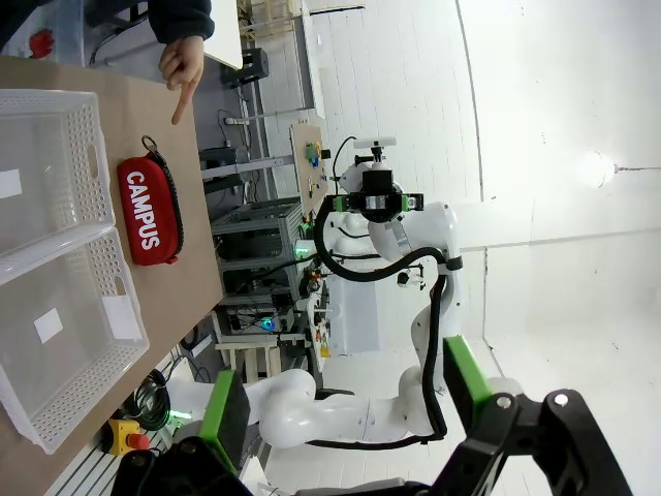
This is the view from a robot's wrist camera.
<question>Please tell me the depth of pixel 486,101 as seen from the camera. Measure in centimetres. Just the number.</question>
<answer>372</answer>
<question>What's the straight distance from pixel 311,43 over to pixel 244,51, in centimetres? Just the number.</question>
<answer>68</answer>
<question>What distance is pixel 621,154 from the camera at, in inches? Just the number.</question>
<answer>139</answer>
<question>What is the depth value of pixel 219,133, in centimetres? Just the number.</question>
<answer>321</answer>
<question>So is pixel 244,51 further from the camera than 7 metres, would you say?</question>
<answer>no</answer>
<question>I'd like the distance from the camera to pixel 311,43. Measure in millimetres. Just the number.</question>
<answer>3248</answer>
